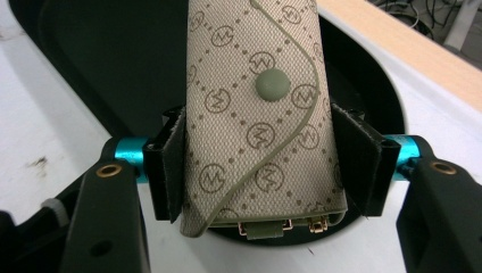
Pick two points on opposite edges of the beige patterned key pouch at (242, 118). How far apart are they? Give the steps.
Actual size ~ 5.2 cm
Edge pixels: (187, 118), (330, 118)
Size in the image = 330 - 187 = 143 px
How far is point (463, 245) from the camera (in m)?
0.049
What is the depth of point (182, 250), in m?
0.127
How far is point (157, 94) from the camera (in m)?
0.169
